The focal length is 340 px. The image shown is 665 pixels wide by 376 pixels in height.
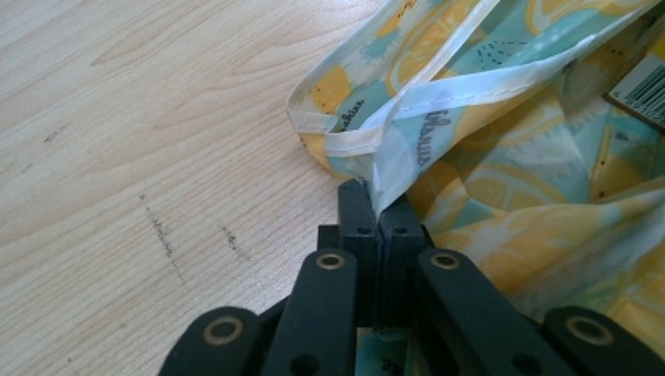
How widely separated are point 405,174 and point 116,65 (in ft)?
0.499

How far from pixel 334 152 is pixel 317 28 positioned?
81 millimetres

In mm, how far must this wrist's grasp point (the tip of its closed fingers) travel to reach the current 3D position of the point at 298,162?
32

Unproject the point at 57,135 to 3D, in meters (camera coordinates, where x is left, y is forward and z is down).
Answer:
(0.121, 0.149, -0.023)

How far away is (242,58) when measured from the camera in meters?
0.153

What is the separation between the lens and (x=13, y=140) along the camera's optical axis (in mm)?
151

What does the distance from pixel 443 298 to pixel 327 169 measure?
0.069m

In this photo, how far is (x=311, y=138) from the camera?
111mm

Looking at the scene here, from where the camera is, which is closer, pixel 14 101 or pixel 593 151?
pixel 593 151

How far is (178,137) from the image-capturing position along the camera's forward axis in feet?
0.461

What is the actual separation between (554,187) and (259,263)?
0.093 metres

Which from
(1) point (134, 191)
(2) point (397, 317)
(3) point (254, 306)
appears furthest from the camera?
(1) point (134, 191)

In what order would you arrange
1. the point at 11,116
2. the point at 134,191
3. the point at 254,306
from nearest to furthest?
1. the point at 254,306
2. the point at 134,191
3. the point at 11,116

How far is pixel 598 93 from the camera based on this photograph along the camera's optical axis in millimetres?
115

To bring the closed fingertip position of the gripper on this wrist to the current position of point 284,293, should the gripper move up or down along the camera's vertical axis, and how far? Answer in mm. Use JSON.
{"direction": "down", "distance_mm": 27}

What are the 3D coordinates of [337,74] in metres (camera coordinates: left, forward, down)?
(-0.002, 0.124, -0.041)

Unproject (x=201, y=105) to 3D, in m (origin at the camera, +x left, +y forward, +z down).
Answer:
(0.056, 0.145, -0.035)

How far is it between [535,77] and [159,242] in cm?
13.0

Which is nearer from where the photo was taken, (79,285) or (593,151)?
(593,151)

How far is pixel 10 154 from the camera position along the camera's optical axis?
0.485ft

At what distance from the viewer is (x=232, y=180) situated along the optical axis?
129 millimetres

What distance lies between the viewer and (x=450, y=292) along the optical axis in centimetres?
6.2

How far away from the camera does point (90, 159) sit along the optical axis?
5.57 inches

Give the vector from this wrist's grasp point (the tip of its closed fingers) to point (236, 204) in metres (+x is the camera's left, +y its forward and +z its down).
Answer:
(0.045, 0.012, -0.001)

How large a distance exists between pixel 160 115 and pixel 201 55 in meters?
0.034

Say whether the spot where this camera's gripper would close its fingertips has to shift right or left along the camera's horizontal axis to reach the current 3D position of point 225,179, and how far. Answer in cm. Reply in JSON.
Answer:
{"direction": "left", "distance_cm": 5.1}

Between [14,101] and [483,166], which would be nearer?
[483,166]
